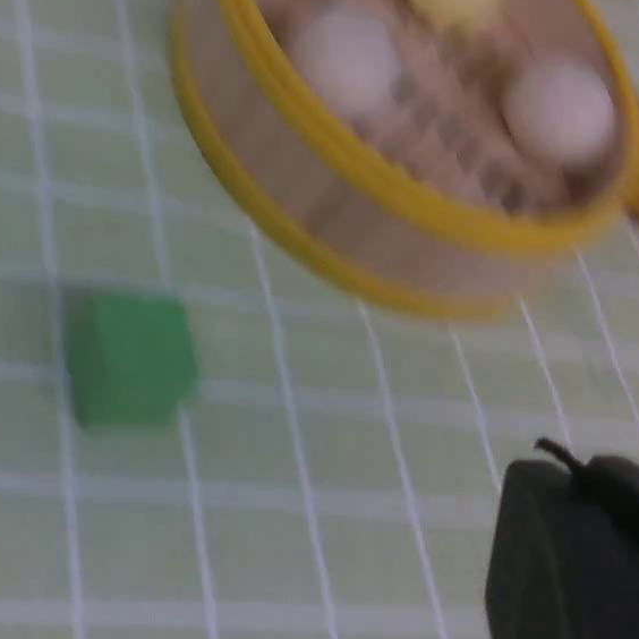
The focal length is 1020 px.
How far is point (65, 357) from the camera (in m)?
0.38
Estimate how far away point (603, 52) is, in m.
0.50
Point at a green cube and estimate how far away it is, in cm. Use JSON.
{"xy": [127, 332], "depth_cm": 35.2}
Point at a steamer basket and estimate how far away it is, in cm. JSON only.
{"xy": [399, 196], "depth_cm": 40.9}
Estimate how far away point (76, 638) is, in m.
0.33
